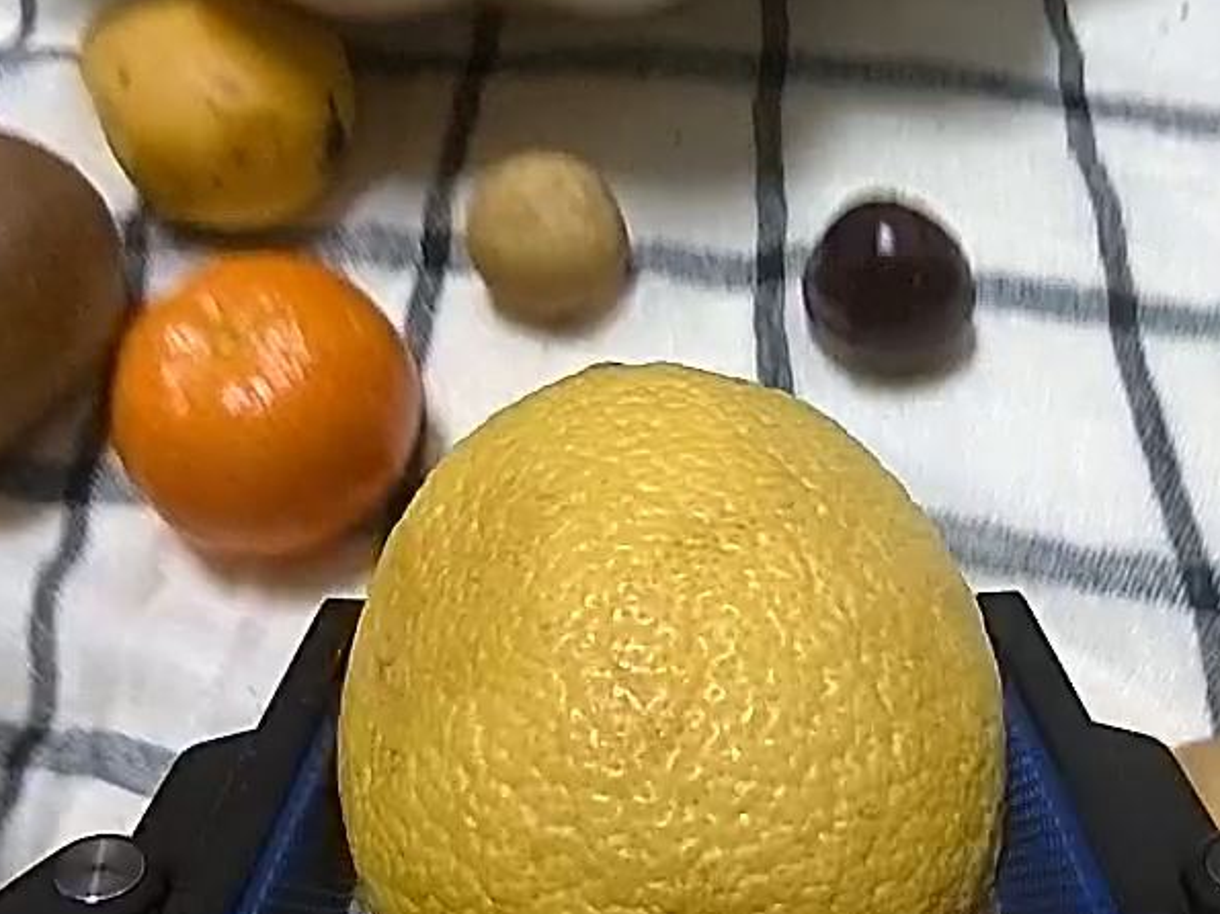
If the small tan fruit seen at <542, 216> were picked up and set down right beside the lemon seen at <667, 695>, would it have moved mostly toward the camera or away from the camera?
toward the camera
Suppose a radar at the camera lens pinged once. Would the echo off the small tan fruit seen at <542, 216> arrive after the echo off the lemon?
yes
